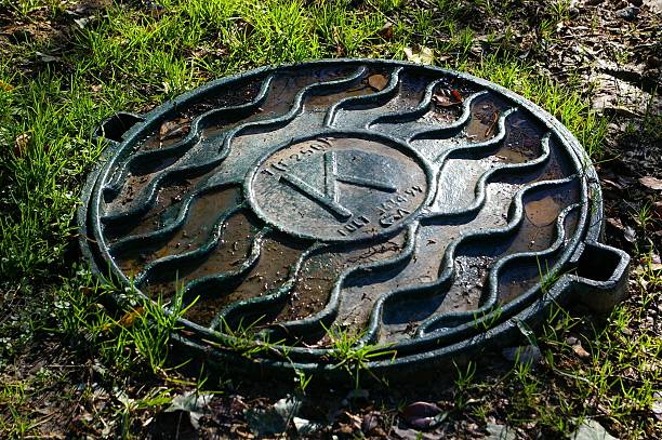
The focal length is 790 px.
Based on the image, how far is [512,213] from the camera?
2873mm

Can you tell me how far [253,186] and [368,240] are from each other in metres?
0.52

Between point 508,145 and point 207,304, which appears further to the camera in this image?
point 508,145

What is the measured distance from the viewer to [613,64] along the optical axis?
3994mm

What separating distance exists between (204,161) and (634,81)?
2188mm

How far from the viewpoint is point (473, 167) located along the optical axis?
308cm

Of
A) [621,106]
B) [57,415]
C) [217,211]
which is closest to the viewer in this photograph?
[57,415]

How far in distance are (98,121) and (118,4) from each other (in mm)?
1135

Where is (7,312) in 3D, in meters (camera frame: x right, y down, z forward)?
(-1.13, 0.32, 2.73)

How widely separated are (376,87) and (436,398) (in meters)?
1.59

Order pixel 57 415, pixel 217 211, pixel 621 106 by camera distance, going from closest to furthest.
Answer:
pixel 57 415
pixel 217 211
pixel 621 106

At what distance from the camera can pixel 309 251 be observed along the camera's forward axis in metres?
2.71

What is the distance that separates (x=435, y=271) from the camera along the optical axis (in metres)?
2.66

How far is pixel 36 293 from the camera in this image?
279 centimetres

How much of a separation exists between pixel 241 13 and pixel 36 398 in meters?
2.42

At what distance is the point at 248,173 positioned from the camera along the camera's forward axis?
3025 millimetres

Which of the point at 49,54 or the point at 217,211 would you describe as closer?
the point at 217,211

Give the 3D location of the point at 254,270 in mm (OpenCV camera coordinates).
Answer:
(-261, 174, 2689)

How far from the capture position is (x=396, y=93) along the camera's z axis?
3.48 meters

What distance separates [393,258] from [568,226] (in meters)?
0.67

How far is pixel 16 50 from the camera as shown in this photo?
398 centimetres

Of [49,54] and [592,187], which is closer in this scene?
[592,187]

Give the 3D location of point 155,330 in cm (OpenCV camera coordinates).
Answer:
(-56, 35, 251)
